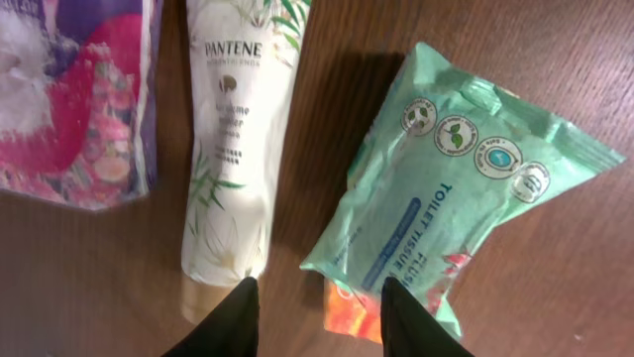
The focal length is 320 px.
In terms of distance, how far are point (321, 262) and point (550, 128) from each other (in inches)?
4.36

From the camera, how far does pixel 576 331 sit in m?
0.20

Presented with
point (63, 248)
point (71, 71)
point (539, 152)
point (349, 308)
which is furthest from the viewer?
point (63, 248)

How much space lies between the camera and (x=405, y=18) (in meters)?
0.16

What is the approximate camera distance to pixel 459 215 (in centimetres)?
12.7

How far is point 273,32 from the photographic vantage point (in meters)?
0.14

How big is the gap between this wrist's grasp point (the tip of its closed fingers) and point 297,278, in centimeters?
12.6

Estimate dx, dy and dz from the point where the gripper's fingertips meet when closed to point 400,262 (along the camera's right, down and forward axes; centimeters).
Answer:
(3.7, 0.1, 4.2)

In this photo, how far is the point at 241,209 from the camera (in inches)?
6.17

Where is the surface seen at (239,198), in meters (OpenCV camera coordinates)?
(-0.036, 0.010, 0.156)

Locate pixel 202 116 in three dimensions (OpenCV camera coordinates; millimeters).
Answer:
(-55, -30, 159)

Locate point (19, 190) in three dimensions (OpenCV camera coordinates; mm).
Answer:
(-149, 7, 161)

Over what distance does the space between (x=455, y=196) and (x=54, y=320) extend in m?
0.33

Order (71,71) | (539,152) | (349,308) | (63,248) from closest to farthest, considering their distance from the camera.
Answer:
(539,152)
(71,71)
(349,308)
(63,248)

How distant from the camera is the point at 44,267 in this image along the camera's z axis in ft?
0.83

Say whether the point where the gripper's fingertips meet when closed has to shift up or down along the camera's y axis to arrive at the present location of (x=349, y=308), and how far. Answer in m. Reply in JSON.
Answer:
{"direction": "down", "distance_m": 0.041}

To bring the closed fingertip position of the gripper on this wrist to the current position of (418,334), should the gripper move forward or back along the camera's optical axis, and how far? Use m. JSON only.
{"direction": "back", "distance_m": 0.032}

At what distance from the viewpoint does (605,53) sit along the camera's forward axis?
154mm

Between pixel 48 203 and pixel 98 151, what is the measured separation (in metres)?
0.13

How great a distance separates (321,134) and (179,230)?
0.393 ft

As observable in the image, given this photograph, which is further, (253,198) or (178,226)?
(178,226)

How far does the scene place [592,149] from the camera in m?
0.12

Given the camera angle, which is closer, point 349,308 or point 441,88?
point 441,88

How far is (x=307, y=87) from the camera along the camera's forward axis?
0.18 meters

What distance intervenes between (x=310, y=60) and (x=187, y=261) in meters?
0.13

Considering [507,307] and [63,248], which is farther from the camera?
[63,248]

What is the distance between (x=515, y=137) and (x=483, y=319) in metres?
0.14
